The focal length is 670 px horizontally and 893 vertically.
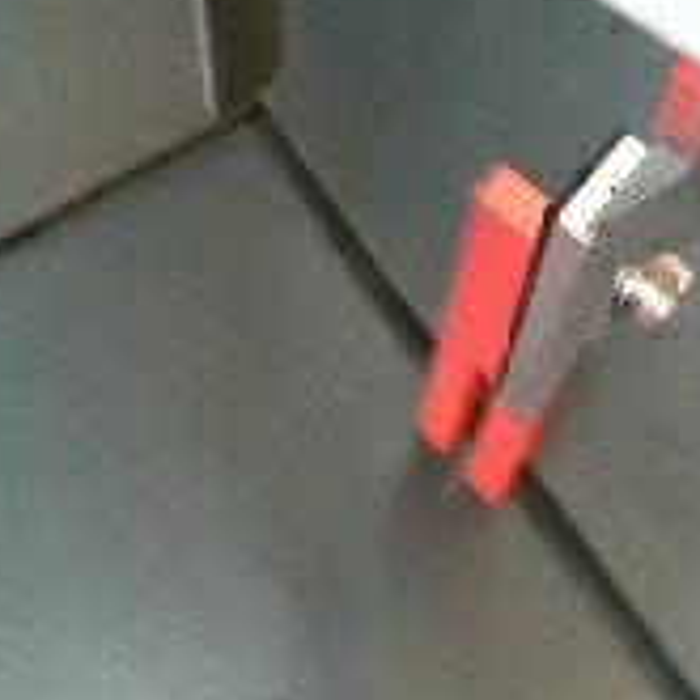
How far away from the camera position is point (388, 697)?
230mm

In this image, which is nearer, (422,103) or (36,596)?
(36,596)

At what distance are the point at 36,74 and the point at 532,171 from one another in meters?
0.220

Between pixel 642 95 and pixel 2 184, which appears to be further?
pixel 2 184

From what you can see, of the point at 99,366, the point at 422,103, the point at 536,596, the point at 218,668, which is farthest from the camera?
the point at 422,103

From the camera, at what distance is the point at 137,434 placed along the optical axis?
0.868 feet

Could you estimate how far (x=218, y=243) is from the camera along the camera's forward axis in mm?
314

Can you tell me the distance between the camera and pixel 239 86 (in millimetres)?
147

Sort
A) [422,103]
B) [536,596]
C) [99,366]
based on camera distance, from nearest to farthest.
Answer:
[536,596] → [99,366] → [422,103]

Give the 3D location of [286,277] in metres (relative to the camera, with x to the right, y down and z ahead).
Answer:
(-0.030, -0.025, 0.309)

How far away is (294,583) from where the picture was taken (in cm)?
24.4

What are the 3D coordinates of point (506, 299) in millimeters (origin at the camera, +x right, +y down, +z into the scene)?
(49, -12, 210)

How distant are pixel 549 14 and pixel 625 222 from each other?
0.191 meters

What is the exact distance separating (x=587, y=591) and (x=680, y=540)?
3.7 cm

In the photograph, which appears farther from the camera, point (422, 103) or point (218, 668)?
point (422, 103)

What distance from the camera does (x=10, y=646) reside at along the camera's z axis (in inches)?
8.80

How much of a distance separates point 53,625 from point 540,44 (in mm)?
251

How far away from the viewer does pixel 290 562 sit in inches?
9.76

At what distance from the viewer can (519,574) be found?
25.5cm

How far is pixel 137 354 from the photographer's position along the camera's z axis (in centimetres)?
28.2

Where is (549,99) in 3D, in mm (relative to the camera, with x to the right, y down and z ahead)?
(80, -76, 270)

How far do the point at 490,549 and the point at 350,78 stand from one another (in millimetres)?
175

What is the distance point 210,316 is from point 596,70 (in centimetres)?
17.7
